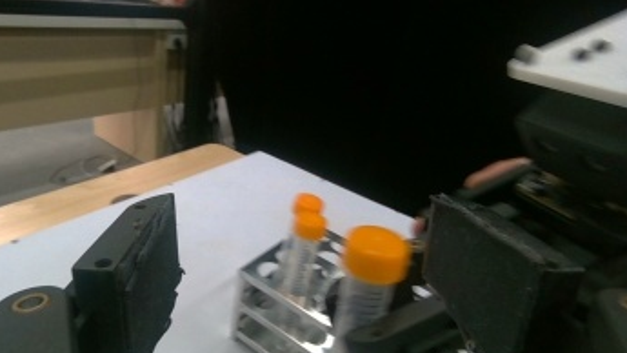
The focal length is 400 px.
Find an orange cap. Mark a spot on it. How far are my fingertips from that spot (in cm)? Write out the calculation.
Where the fingertips would meet: at (296, 221), depth: about 11.2 cm
Orange cap: at (378, 252), depth: about 12.5 cm
Forward = object depth - fingertip depth = 12.5 - 11.2 = 1.3 cm
Right of the fingertips: about 2.8 cm
Down from the fingertips: about 1.0 cm
Total distance = sqrt(forward^2 + right^2 + down^2) = sqrt(1.3^2 + 2.8^2 + 1.0^2) = 3.2 cm
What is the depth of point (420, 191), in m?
1.13
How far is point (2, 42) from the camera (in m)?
1.28
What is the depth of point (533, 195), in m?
0.17
